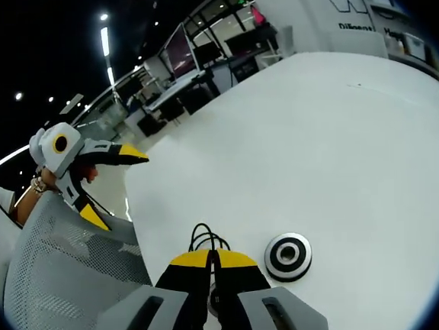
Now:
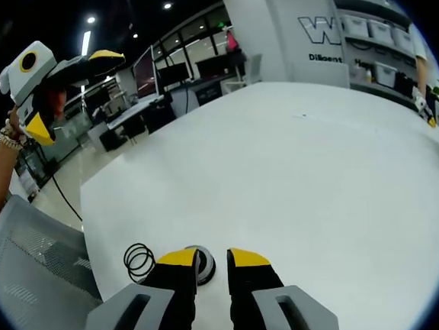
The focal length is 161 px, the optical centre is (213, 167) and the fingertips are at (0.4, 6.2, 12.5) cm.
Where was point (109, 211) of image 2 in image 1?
[159, 198]
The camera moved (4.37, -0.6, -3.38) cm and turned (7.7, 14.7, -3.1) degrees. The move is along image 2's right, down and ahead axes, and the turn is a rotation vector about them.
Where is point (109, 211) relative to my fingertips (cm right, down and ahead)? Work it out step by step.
In image 1: (159, 198)
Lens distortion: too large to triangulate
Depth: about 27.3 cm
Right of the camera: about -21.4 cm
Down from the camera: about 9.0 cm
Offset = (right, down, depth) - fingertips = (-21.4, 9.0, 27.3) - (0.4, 6.2, 12.5) = (-21.8, 2.8, 14.8) cm
Would the fingertips close on that exact spot? no
